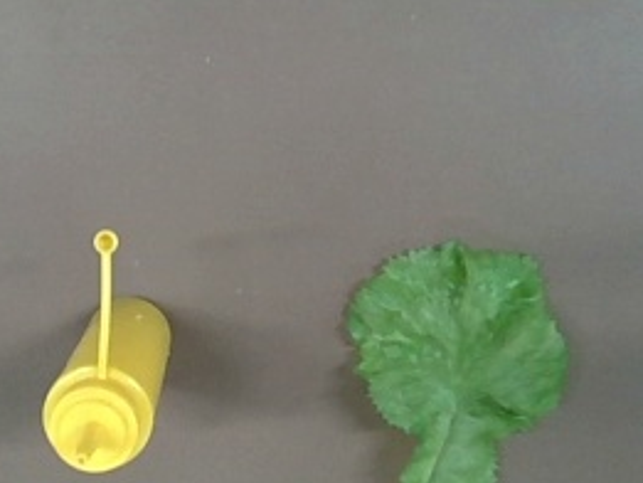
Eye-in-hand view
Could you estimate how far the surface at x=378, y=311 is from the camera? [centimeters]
54.7 centimeters
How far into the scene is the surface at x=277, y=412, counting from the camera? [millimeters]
555 millimeters
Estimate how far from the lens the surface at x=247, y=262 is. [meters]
0.540 meters
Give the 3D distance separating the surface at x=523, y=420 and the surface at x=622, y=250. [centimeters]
11.0 centimeters
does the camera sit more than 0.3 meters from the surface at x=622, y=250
Yes
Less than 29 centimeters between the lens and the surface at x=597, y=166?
No
